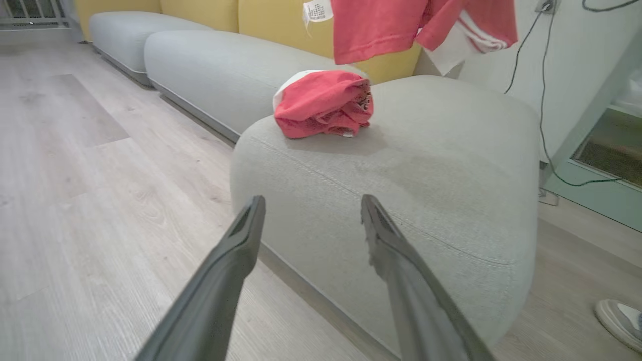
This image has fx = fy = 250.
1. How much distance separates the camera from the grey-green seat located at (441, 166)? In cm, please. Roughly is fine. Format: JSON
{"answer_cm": 41}
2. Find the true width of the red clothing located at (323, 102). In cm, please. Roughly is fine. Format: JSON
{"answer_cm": 11}
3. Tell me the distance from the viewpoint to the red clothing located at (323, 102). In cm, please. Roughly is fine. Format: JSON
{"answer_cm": 39}
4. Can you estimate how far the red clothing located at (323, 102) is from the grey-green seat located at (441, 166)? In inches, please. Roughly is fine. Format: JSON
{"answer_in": 9}
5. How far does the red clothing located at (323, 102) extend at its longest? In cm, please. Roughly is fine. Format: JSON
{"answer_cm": 18}
